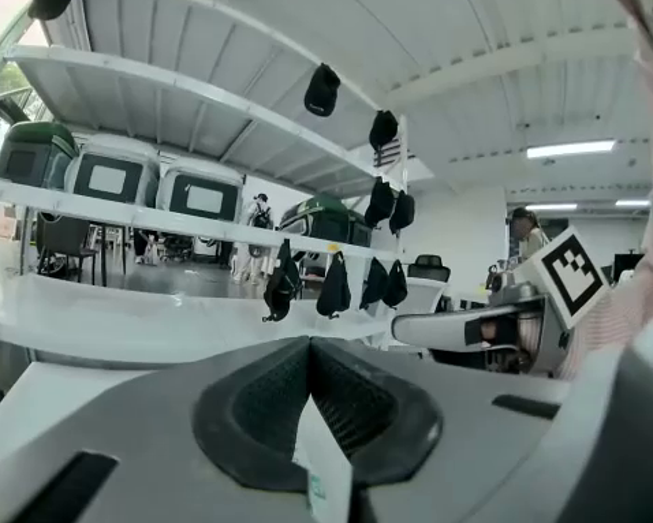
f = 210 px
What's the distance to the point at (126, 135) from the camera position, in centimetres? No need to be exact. Close to 63 cm.
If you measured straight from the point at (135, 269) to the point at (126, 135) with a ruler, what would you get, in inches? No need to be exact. ~118 in
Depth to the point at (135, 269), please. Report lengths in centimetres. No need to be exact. It's 259 cm away.
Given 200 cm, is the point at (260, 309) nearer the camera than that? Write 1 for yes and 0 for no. 1
